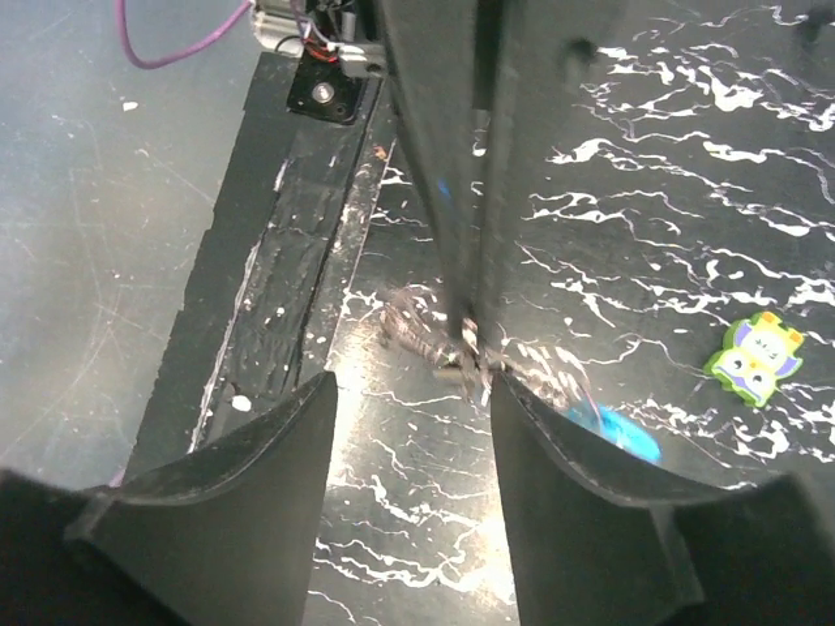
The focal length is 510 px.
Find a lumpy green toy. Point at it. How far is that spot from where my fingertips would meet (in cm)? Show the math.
Where the fingertips would meet: at (413, 386), depth ≈ 14.9 cm
Lumpy green toy: at (754, 357), depth ≈ 41.3 cm
Forward = object depth - fingertip depth = 41.3 - 14.9 = 26.4 cm
Right of the fingertips ≈ 27.6 cm
Down from the fingertips ≈ 1.3 cm
Distance = √(forward² + right² + down²) = √(26.4² + 27.6² + 1.3²) = 38.2 cm
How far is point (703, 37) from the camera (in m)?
0.47
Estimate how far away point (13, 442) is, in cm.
47.8
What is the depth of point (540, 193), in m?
0.46
